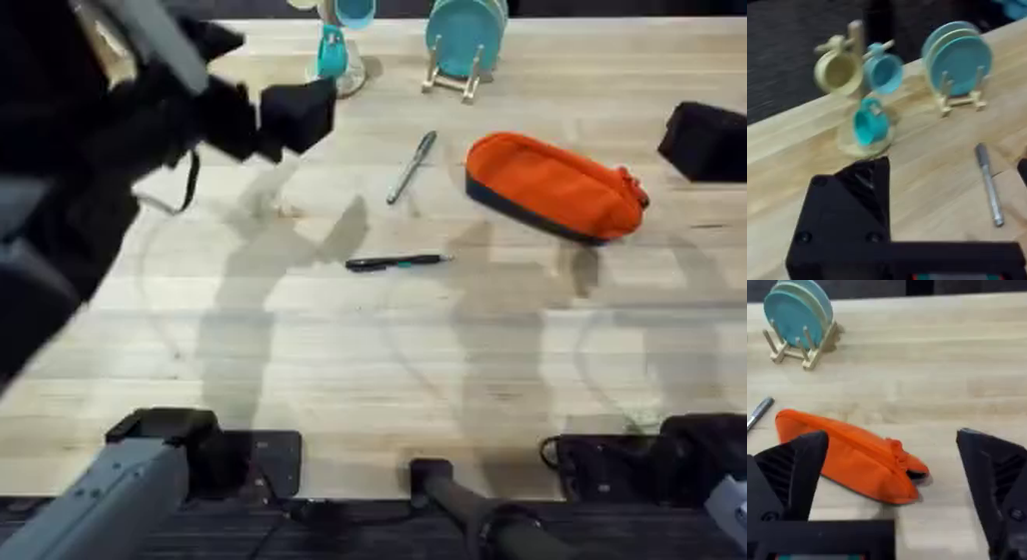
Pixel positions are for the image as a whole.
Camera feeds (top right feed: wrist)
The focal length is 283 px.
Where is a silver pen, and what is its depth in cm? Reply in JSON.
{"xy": [989, 185], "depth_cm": 43.3}
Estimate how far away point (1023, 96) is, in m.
0.56
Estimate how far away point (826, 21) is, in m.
2.42
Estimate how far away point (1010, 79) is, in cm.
58.8
